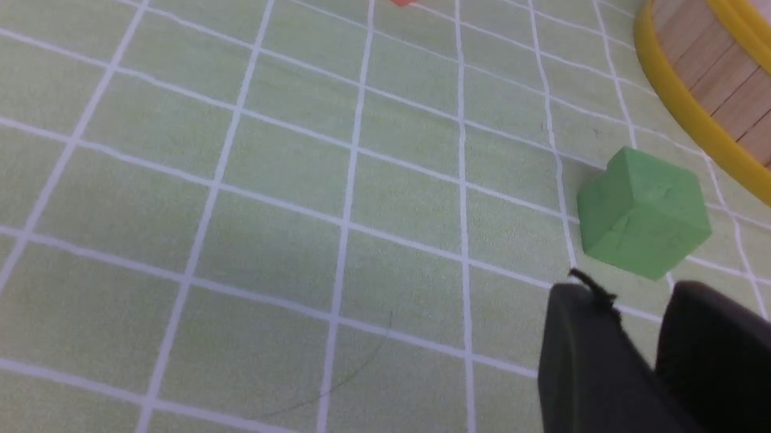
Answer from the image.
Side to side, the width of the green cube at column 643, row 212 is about 5.4 cm.
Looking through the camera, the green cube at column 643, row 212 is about 27.7 cm away.
